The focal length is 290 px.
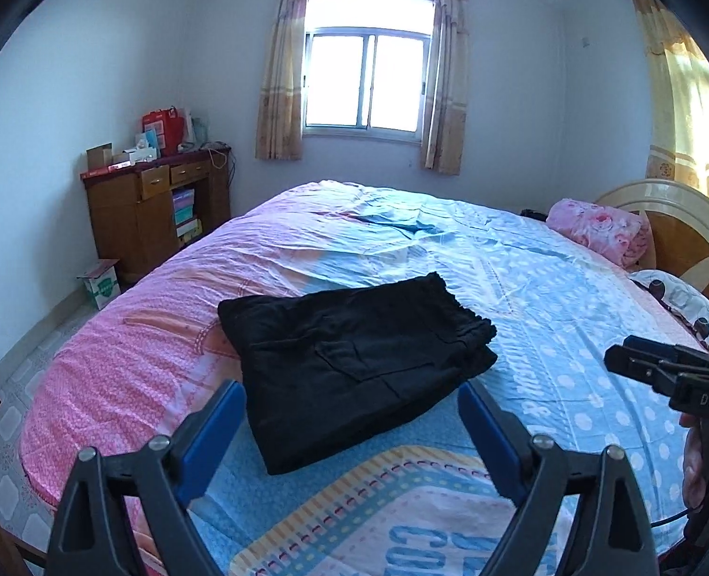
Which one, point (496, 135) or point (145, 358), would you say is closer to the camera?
point (145, 358)

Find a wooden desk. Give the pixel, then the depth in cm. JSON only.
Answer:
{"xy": [160, 207], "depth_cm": 143.0}

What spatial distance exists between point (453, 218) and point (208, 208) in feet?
6.141

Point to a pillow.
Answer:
[683, 306]

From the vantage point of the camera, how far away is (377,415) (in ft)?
0.747

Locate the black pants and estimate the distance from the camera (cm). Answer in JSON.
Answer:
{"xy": [354, 363], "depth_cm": 28.7}

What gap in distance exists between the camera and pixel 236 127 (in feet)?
6.758

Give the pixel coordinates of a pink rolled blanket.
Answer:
[598,231]

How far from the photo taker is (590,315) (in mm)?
477

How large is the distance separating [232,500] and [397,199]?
1.197 m

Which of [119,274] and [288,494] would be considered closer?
[288,494]

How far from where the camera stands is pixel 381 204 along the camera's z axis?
1058mm

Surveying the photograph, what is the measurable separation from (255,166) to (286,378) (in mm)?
2389

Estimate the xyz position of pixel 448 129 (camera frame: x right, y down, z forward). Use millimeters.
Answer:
(703, -1197, 1851)

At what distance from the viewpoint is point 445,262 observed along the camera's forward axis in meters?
0.621

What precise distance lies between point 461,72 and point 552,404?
7.634 feet

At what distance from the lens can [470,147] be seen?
6.525 feet

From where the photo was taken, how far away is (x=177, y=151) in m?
1.765

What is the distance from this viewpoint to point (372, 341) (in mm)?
325

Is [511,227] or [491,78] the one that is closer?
[511,227]

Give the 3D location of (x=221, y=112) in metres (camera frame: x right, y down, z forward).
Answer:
(-1.142, -1.558, 1.992)
